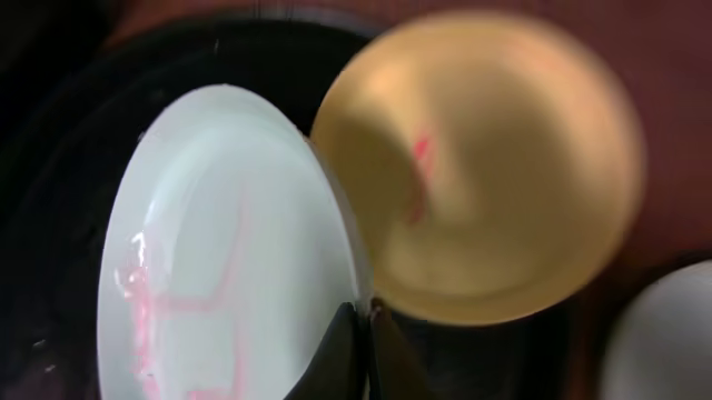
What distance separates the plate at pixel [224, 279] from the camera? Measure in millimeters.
Relative to the camera, the plate at pixel [224, 279] sits at a depth of 121 mm.
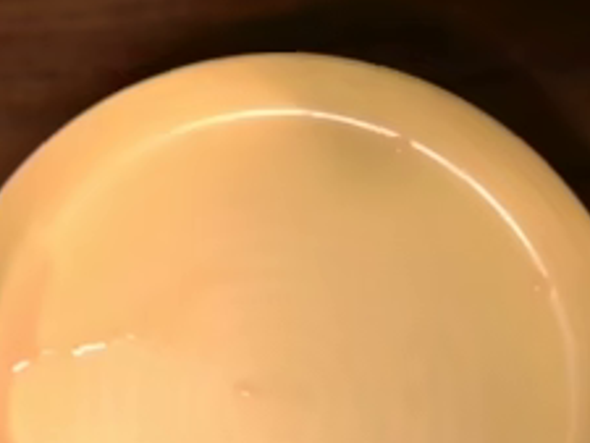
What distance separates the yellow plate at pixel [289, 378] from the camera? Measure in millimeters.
Relative to the camera, the yellow plate at pixel [289, 378] sits at a depth of 239 mm.
